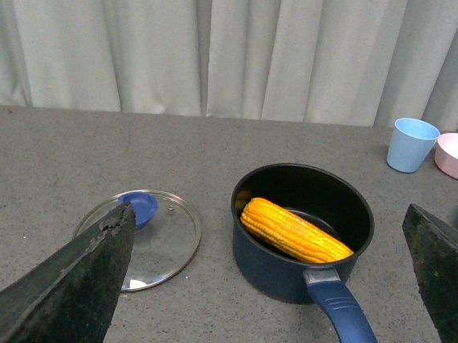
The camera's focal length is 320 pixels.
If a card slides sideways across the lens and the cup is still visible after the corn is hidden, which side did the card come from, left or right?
left

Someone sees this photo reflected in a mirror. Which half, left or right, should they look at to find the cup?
left

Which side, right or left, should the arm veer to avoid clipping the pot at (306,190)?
left

